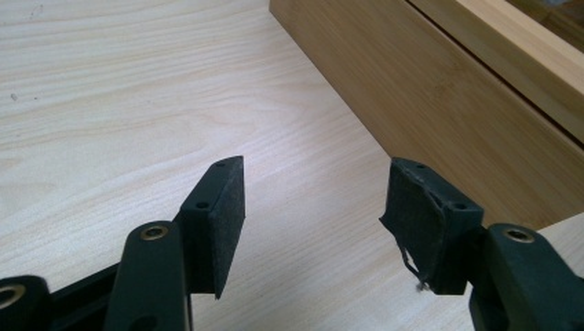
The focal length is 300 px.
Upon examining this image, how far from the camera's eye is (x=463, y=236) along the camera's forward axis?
0.07m

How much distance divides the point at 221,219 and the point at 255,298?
0.07m

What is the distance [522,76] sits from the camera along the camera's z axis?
0.350 ft

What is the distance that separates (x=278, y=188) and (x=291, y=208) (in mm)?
13

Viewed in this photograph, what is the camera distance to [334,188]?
0.16 m

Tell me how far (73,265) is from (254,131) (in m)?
0.11

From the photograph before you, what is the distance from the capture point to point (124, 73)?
18.6 centimetres

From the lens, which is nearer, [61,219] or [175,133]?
[61,219]

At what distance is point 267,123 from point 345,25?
73 mm

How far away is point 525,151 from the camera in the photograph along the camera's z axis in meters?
0.11

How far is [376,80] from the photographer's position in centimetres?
16.9

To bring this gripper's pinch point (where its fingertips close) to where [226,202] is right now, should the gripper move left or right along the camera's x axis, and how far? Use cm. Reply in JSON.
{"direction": "left", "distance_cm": 2.7}

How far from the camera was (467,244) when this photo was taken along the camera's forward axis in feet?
0.24

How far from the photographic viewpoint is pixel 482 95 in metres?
0.12

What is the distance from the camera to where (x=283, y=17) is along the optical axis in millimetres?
232

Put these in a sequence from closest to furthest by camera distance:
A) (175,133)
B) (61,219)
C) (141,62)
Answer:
1. (61,219)
2. (175,133)
3. (141,62)

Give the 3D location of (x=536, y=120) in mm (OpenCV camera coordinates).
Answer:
(88, -16, 107)

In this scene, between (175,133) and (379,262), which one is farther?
(175,133)

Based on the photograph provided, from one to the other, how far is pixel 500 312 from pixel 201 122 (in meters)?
0.16

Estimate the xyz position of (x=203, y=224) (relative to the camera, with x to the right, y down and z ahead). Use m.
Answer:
(-0.021, 0.014, 0.071)

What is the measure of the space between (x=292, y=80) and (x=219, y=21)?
0.08 metres

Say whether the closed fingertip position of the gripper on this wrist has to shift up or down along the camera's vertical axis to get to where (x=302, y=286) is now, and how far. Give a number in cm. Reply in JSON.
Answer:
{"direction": "down", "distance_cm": 4.7}

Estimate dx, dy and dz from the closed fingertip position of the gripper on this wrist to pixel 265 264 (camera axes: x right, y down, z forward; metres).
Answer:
(-0.022, 0.038, 0.023)

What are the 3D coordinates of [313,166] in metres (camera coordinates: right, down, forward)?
(0.012, 0.000, 0.170)

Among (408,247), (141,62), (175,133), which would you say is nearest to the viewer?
(408,247)

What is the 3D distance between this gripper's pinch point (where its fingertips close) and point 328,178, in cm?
5.4

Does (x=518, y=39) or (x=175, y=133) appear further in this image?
(x=175, y=133)
